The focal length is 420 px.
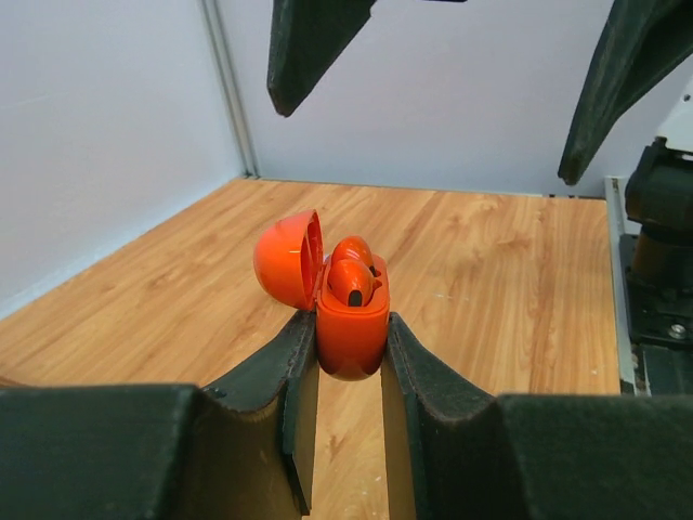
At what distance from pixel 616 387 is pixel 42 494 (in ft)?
1.348

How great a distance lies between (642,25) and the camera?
3.66 inches

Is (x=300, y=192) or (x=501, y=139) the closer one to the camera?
(x=501, y=139)

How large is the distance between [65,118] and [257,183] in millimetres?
347

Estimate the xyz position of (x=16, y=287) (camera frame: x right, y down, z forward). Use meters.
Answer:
(-0.473, 0.033, 0.587)

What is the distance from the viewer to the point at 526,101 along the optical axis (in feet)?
2.255

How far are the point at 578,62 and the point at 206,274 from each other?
0.632 meters

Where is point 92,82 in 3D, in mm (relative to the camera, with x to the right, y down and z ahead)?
(-403, -280, 646)

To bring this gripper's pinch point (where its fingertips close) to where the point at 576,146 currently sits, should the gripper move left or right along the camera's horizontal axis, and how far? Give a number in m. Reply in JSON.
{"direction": "right", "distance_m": 0.054}

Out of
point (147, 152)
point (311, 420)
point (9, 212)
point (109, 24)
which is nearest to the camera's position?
point (311, 420)

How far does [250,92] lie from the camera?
899 millimetres

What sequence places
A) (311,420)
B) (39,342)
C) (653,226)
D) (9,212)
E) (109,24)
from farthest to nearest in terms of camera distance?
(109,24) → (9,212) → (39,342) → (653,226) → (311,420)

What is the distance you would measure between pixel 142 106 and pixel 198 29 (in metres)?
0.212

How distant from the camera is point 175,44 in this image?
0.773 m

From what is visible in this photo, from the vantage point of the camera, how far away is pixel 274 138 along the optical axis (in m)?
0.935

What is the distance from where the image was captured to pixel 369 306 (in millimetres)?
113

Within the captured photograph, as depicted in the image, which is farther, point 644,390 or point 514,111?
point 514,111

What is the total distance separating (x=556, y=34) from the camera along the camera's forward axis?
62.2 centimetres

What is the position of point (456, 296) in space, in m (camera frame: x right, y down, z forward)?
(0.117, 0.037, 0.480)

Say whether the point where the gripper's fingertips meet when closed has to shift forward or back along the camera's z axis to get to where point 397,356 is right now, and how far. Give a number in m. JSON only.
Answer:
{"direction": "back", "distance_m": 0.050}

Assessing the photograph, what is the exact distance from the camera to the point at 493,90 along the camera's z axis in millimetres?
700

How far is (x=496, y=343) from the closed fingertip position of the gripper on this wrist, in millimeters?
301

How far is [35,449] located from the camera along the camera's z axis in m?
0.031

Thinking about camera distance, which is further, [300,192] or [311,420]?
[300,192]

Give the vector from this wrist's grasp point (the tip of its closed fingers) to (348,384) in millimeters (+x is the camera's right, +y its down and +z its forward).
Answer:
(-4, 92, 239)

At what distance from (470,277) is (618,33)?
428 millimetres

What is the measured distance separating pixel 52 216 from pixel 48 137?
11.3cm
